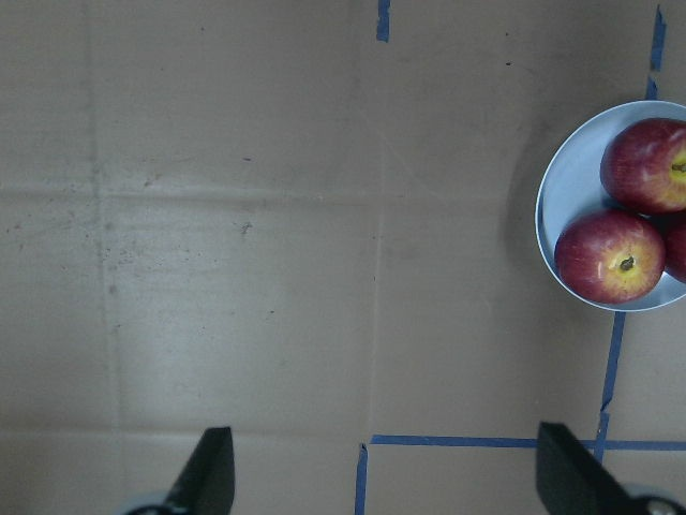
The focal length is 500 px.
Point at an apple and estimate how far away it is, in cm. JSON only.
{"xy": [611, 251], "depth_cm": 38.8}
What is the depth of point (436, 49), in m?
0.424
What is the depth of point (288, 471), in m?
0.500
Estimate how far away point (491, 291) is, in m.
0.465
